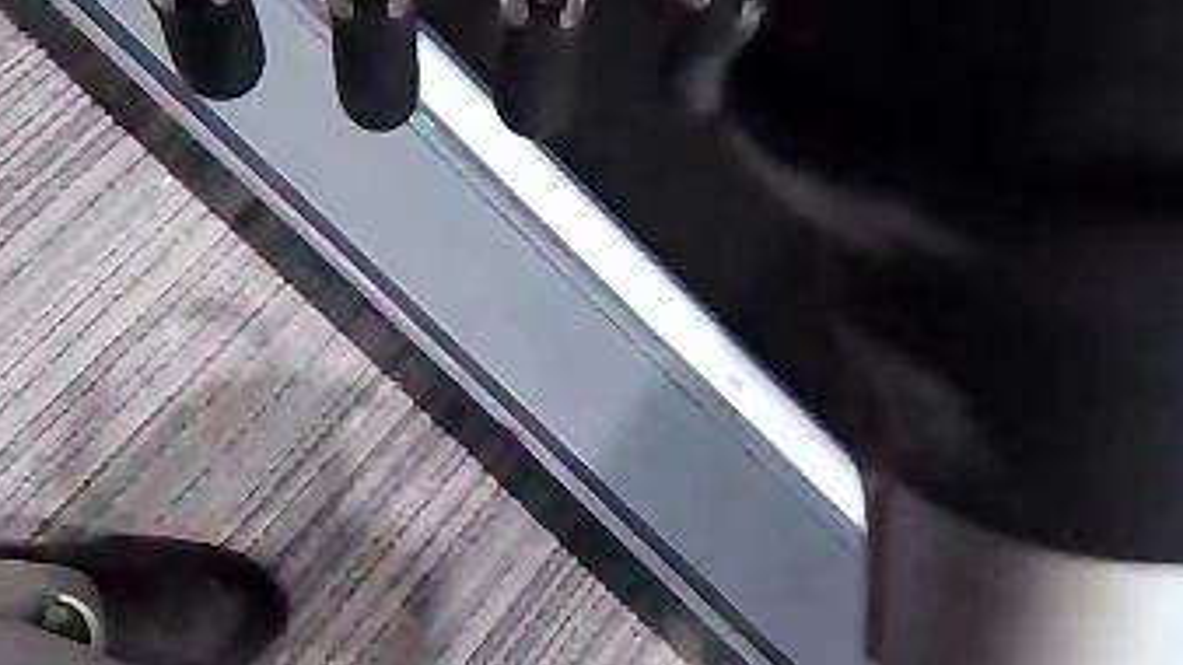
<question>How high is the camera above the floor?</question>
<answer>The camera is at 0.571 m.</answer>
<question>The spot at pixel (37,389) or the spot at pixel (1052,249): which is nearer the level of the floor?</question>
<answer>The spot at pixel (37,389) is lower.</answer>
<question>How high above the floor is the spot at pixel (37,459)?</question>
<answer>It's 0.000 m up.</answer>
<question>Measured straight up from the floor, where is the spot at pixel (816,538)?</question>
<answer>Its height is 0.135 m.</answer>
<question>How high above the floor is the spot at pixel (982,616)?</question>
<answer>It's 0.498 m up.</answer>
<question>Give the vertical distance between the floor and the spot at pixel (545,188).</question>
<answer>It's 0.141 m up.</answer>
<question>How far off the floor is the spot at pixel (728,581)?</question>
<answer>Its height is 0.134 m.</answer>
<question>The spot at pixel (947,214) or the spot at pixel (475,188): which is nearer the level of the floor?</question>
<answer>It's the spot at pixel (475,188).</answer>
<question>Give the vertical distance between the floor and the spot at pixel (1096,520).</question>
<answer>It's 0.509 m up.</answer>
